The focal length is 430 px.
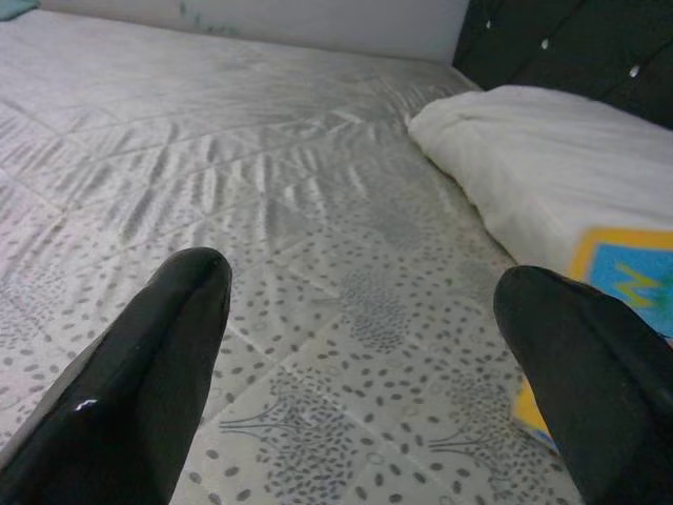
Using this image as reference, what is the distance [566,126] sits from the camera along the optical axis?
1.724 ft

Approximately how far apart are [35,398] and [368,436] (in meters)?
0.23

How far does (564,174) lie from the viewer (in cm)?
46.4

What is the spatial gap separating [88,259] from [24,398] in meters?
0.15

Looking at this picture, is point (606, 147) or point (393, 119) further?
point (393, 119)

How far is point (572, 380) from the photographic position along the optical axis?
0.07 m

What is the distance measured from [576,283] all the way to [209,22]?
1.44 m

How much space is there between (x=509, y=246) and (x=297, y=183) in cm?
29.8

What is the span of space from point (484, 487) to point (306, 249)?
285mm

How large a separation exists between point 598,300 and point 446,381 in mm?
308

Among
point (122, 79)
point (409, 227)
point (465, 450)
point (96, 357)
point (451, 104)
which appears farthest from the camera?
point (122, 79)

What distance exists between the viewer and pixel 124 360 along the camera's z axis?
0.06 meters

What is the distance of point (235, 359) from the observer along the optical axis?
13.61 inches

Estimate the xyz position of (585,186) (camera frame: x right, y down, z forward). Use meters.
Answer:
(0.257, -0.068, 0.441)

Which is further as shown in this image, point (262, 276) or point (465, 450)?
point (262, 276)

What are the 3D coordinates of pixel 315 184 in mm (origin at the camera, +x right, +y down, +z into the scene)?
(-33, -97, 615)

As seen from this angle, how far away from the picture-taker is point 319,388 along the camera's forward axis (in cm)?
33.7

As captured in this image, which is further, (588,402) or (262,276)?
(262,276)

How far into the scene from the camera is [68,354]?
0.33 meters

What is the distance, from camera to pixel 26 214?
17.88 inches

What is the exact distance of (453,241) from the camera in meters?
0.56

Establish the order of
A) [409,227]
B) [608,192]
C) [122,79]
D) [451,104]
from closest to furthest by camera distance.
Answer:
[608,192] < [409,227] < [451,104] < [122,79]

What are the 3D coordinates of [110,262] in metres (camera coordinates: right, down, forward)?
(-0.221, 0.010, 0.413)
